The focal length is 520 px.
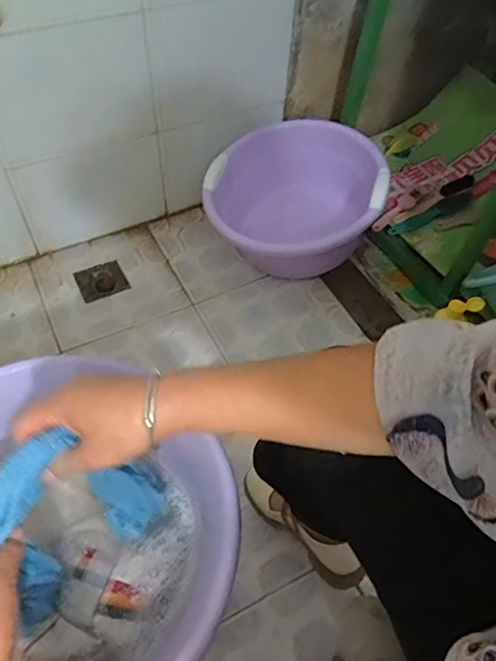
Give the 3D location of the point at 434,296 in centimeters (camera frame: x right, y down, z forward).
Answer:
(41.4, -7.5, 114.7)

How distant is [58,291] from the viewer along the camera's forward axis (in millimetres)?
1176

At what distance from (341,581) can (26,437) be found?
570mm

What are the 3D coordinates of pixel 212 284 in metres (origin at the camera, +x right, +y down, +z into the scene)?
(-0.081, -0.106, 1.193)

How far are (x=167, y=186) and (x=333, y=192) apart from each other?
40.5 centimetres

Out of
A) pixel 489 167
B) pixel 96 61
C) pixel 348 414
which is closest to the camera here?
pixel 348 414

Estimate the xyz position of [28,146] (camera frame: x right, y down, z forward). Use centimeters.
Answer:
(-44.1, -37.1, 103.9)

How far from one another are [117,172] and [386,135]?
2.506 ft

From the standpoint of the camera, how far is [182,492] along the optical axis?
600mm

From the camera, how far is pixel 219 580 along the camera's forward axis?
46.4 cm

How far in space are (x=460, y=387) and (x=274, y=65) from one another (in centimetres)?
110.2

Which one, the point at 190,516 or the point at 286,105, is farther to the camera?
the point at 286,105

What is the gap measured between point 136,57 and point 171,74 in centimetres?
8.8

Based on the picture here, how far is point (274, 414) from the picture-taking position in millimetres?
361

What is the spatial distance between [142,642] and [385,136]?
54.27 inches

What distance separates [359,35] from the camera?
1.132m

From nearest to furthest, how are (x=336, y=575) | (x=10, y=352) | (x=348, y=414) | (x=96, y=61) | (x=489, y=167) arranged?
(x=348, y=414), (x=336, y=575), (x=96, y=61), (x=10, y=352), (x=489, y=167)

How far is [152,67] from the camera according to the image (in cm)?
102.4

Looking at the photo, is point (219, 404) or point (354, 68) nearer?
point (219, 404)

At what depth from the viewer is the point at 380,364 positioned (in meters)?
0.350

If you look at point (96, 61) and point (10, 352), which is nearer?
point (96, 61)

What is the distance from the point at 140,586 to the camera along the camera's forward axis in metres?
0.532

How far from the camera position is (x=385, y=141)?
147.0cm
